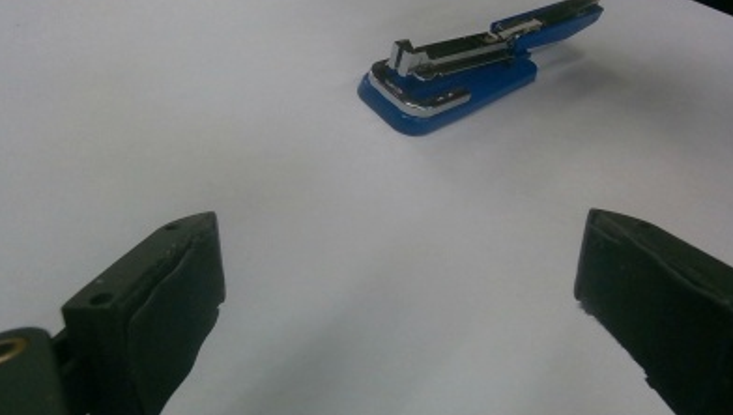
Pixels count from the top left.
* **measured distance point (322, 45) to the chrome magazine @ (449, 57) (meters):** 0.095
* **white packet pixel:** Not in frame.
